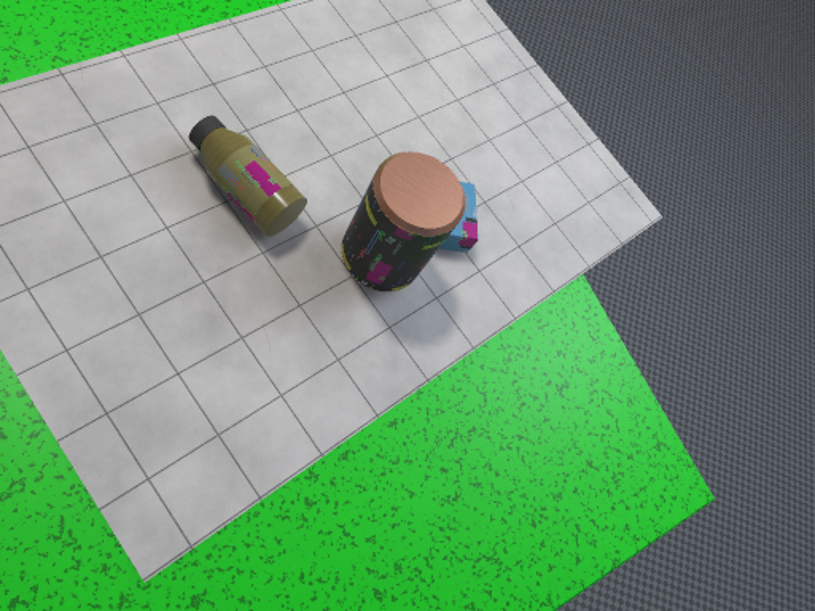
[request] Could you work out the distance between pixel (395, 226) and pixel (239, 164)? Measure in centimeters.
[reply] 14.6 cm
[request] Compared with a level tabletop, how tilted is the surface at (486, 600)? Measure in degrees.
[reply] 0°
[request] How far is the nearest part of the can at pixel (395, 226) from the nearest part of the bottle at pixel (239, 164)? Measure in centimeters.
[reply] 4.0 cm
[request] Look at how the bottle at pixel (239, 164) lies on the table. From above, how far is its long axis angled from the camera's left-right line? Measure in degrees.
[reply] 43°
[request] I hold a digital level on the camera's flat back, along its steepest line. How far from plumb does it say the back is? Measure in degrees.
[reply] 60°
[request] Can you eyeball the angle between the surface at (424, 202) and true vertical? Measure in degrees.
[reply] 90°
